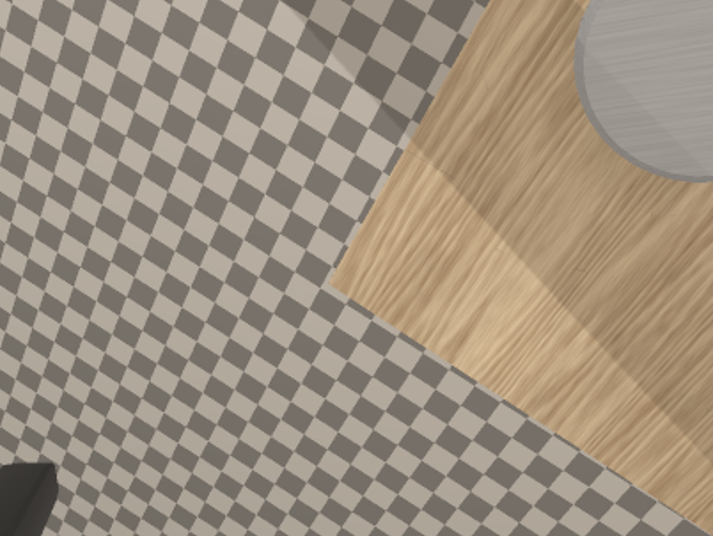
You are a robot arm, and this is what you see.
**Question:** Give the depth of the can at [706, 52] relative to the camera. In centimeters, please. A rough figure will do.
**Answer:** 31 centimeters.

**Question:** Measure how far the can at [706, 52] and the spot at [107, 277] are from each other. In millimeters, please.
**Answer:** 318 millimeters.

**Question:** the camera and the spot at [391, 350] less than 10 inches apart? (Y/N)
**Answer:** N.

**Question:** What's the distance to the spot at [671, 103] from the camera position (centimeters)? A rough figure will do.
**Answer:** 32 centimeters.

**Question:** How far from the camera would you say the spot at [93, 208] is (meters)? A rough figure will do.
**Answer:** 0.49 meters.

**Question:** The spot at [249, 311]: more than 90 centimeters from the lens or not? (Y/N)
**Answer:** N.

